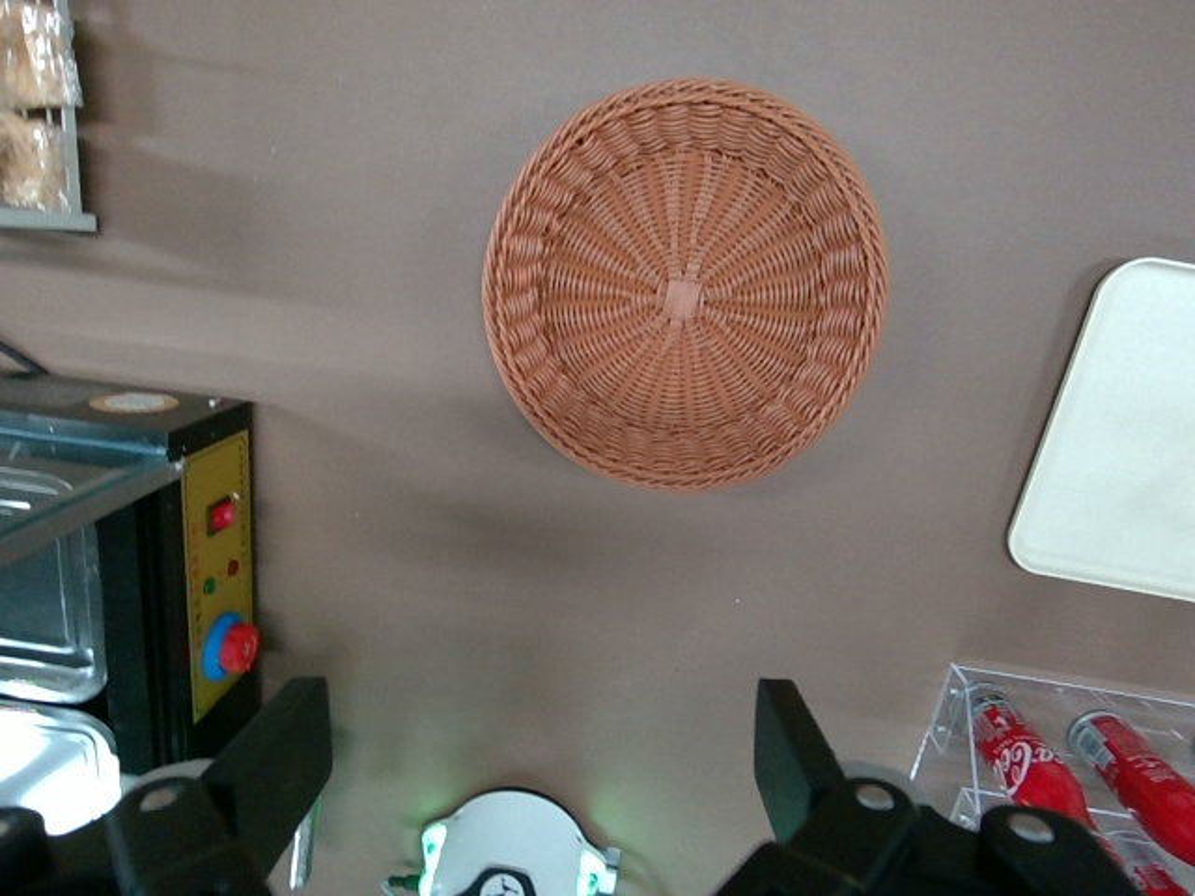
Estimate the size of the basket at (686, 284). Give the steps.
Real span ~ 28.9 cm
Edge pixels: (685, 81), (685, 488)
Span in pixels = 488 - 81 = 407 px
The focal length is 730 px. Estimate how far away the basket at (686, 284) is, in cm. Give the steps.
Distance = focal length * real span / span in pixels = 730 * 28.9 / 407 = 51.8 cm
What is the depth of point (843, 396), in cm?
53.7
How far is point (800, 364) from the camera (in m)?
0.574
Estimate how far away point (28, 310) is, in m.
0.612
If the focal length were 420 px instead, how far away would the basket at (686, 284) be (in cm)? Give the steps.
Distance = focal length * real span / span in pixels = 420 * 28.9 / 407 = 29.8 cm
